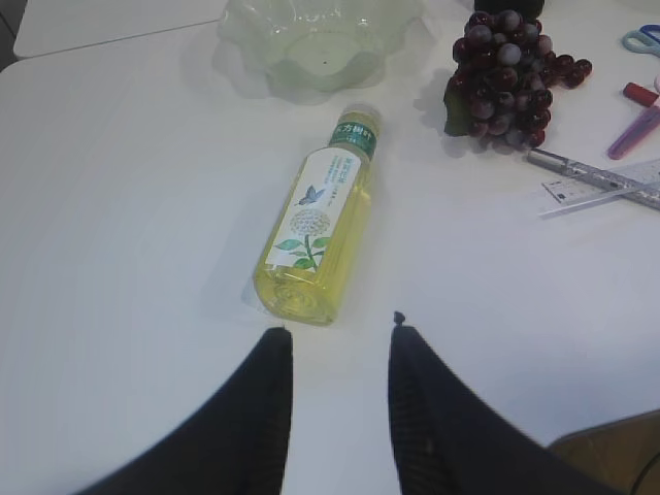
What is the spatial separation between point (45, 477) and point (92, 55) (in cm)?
50.1

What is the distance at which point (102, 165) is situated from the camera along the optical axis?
514mm

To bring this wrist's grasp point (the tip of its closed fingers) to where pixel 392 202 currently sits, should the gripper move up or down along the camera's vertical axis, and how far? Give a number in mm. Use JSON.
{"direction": "up", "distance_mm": 57}

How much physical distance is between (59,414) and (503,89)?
42.3 cm

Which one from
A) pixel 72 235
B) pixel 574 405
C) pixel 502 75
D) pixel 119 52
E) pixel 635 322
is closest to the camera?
pixel 574 405

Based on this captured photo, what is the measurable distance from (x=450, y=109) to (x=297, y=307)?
0.765 feet

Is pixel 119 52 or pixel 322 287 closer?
pixel 322 287

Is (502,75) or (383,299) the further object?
(502,75)

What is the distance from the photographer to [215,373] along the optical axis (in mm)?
368

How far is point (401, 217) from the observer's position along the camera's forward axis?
0.438 m

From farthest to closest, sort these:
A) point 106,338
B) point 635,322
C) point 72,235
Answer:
point 72,235
point 106,338
point 635,322

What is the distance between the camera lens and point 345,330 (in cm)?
37.8

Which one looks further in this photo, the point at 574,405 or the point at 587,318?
the point at 587,318

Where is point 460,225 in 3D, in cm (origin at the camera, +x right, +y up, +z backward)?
(10.9, 0.4, -42.7)

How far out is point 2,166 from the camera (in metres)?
0.526

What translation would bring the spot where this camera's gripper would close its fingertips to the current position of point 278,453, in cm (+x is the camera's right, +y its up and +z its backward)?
(-1.2, -1.2, 1.9)

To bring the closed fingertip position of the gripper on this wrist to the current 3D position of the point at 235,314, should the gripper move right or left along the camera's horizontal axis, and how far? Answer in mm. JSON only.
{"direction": "left", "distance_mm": 76}

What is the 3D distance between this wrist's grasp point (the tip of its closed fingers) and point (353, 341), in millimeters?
257

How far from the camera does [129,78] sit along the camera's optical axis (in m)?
0.602

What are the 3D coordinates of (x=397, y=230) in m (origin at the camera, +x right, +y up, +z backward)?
(0.057, 0.000, -0.430)

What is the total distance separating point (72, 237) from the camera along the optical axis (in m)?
0.459

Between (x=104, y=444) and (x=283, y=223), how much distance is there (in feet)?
0.630

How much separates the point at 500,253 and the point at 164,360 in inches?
10.71

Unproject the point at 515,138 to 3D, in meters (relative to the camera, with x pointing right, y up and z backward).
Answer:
(0.165, 0.082, -0.455)

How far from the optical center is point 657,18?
0.578 metres

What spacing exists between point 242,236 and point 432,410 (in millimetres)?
371

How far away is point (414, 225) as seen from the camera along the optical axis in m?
0.431
